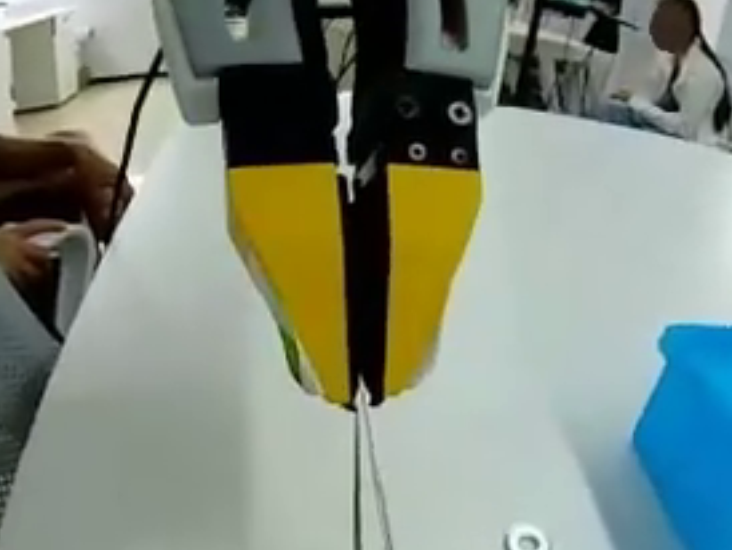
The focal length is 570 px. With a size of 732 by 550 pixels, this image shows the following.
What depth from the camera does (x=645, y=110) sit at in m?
1.951

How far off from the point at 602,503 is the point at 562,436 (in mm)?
34

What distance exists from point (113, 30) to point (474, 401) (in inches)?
178.66

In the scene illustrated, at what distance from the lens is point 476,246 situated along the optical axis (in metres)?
0.339

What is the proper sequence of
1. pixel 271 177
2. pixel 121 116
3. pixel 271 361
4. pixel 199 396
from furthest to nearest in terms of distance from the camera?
1. pixel 121 116
2. pixel 271 361
3. pixel 199 396
4. pixel 271 177

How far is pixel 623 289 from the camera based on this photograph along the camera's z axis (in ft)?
1.037

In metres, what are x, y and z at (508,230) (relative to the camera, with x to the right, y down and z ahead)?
(0.093, -0.031, 0.365)

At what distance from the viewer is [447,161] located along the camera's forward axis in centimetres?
11.3

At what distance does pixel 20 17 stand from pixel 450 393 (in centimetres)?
484.0

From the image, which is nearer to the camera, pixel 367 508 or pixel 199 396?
pixel 367 508

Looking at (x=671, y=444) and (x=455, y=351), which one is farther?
(x=455, y=351)

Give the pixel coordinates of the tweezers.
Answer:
(359, 503)

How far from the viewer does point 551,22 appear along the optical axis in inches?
80.07

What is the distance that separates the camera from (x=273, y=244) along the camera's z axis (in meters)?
0.101

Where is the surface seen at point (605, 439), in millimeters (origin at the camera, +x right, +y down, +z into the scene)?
(97, 64, 206)

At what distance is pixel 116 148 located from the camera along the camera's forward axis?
2.645m

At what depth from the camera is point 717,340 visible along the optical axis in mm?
190

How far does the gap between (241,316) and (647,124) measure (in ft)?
7.023
